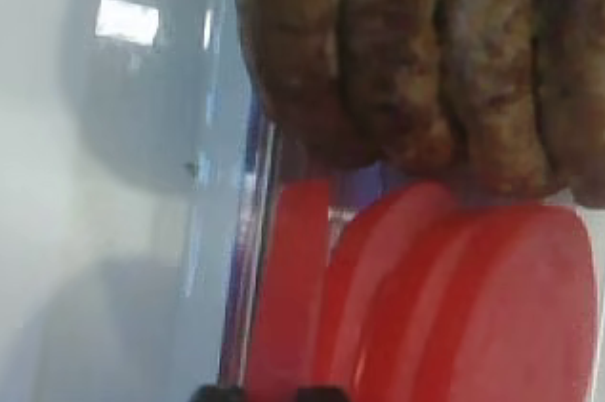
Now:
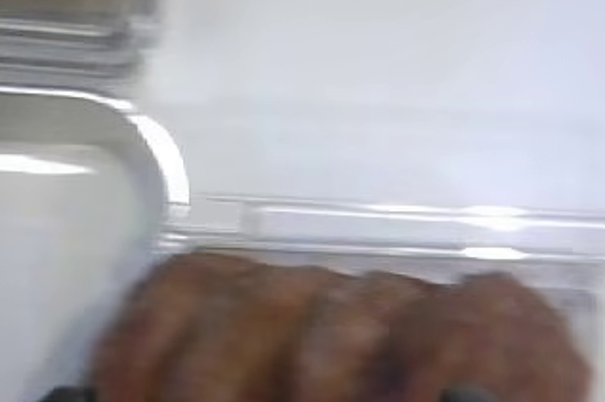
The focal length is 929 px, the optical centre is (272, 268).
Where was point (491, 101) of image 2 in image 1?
out of view
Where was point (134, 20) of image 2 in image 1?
out of view
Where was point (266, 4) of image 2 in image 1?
out of view
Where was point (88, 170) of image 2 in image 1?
out of view
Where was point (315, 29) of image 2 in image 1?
out of view
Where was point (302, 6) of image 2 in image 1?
out of view
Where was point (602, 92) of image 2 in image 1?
out of view
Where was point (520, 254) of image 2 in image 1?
out of view
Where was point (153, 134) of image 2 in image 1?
out of view
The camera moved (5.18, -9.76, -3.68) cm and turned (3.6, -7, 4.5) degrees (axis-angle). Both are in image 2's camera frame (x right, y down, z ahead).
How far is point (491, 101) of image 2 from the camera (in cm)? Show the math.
In image 1: out of view, so can't triangulate
Estimated depth ≈ 27.3 cm
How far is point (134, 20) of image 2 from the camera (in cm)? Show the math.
In image 1: out of view, so can't triangulate
Estimated depth ≈ 22.1 cm
